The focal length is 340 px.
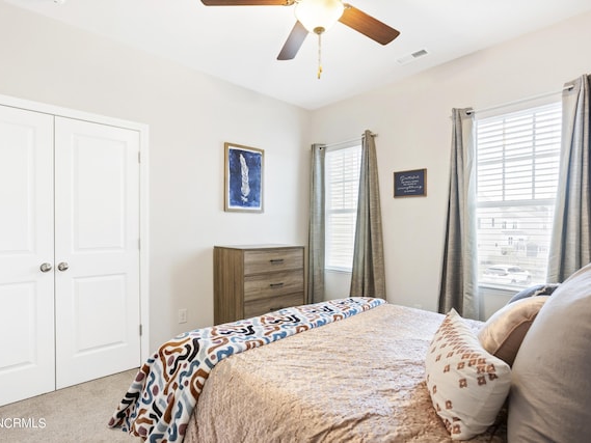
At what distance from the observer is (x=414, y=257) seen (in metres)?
3.29

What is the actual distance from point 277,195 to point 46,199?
2214mm

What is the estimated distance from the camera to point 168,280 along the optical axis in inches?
119

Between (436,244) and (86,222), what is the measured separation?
2964mm

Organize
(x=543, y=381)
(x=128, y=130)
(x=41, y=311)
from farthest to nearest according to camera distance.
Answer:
(x=128, y=130) → (x=41, y=311) → (x=543, y=381)

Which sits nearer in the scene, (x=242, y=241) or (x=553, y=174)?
(x=553, y=174)

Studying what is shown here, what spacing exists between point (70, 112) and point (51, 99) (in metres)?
0.14

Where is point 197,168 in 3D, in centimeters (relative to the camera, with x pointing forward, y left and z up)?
(320, 94, 51)

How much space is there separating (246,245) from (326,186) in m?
1.26

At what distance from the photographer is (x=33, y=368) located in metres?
2.28

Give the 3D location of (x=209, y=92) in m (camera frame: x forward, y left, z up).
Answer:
(3.28, 0.85, 1.26)

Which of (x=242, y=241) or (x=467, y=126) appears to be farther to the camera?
(x=242, y=241)

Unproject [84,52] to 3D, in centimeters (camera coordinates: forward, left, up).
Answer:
(252, 161, 129)

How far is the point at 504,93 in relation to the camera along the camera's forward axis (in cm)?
275

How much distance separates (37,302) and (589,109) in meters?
4.00

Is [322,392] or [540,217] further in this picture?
[540,217]

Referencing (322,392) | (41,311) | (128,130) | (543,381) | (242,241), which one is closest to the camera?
(543,381)

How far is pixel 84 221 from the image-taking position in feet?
8.26

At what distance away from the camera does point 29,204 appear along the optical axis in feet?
7.45

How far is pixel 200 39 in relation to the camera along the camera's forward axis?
2.65 m

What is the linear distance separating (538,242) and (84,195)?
345 cm

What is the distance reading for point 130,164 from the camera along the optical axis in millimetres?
2751

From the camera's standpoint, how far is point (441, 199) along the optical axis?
311cm
